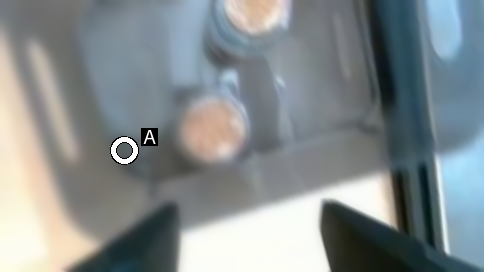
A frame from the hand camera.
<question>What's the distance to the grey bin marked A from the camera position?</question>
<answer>8.9 in</answer>
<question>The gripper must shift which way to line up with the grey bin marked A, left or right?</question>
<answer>left</answer>
